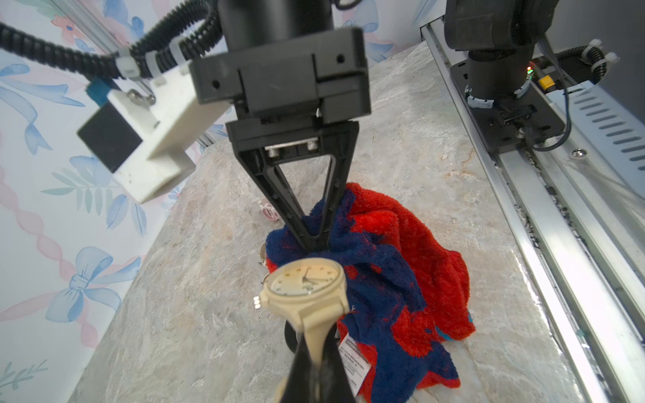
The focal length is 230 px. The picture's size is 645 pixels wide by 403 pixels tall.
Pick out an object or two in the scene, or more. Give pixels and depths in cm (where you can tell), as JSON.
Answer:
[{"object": "cream watch", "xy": [304, 280]}, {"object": "red-blue cloth", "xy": [401, 276], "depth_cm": 14.5}]

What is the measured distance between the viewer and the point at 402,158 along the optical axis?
32.9 centimetres

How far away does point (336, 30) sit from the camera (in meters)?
0.079

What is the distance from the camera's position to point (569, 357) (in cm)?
16.0

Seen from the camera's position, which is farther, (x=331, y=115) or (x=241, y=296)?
(x=241, y=296)

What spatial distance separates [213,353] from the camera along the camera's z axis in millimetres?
305

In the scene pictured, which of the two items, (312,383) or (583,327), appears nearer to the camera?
(312,383)

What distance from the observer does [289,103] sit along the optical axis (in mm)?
86

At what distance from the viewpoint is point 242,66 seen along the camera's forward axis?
8.1 cm

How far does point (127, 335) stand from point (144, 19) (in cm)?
66.0

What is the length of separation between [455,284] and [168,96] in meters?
0.212

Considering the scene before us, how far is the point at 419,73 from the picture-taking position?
0.418 meters

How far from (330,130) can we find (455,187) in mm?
223

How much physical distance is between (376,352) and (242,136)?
0.154 meters

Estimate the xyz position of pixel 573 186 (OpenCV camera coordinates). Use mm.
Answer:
(245, -17, 215)

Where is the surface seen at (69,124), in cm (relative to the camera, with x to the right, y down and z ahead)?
(-55.1, -17.0, 49.9)

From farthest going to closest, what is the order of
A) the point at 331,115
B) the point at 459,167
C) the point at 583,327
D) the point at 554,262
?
the point at 459,167 > the point at 554,262 > the point at 583,327 > the point at 331,115

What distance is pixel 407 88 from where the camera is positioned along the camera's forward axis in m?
0.410
